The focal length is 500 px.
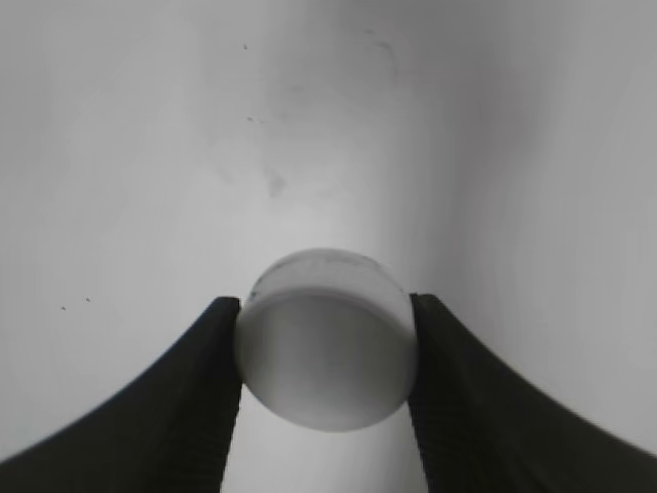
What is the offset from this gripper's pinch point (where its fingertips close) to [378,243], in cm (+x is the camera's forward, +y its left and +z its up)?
(11.3, -2.3, 1.8)

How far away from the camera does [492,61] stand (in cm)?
20.9

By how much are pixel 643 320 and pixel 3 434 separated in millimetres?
332

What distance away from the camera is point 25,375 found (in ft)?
0.85

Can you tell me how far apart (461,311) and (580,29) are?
5.19 inches

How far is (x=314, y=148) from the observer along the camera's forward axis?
0.22 meters

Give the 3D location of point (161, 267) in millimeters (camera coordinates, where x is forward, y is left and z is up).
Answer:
(240, 81, -19)

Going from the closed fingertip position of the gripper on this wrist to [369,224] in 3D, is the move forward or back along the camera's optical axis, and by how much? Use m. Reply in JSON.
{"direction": "forward", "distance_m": 0.110}

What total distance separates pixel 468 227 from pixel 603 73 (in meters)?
0.08

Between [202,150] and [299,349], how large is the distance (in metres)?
0.14

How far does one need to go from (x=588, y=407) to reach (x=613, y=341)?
3.8 centimetres

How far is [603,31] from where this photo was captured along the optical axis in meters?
0.20

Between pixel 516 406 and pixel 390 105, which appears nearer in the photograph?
pixel 516 406

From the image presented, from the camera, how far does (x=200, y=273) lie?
0.791 feet

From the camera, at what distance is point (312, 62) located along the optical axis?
8.28 inches

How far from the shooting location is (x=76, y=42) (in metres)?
0.21

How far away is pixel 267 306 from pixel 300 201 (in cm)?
13.2

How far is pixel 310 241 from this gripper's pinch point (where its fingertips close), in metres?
0.12

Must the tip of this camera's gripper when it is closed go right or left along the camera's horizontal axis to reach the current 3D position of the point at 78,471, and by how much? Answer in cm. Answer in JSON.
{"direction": "left", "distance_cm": 2.8}

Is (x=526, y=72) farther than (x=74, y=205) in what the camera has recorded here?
No

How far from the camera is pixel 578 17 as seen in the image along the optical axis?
20.3 centimetres

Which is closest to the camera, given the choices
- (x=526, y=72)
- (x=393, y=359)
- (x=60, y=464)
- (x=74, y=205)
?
(x=60, y=464)

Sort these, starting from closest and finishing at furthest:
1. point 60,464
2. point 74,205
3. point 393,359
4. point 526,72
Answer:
point 60,464 → point 393,359 → point 526,72 → point 74,205

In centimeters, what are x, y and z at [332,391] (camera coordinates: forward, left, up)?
(10.5, 0.0, -3.4)

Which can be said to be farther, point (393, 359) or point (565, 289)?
point (565, 289)

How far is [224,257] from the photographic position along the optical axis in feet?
0.78

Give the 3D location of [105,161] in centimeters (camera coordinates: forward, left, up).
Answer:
(22.6, 10.0, 2.9)
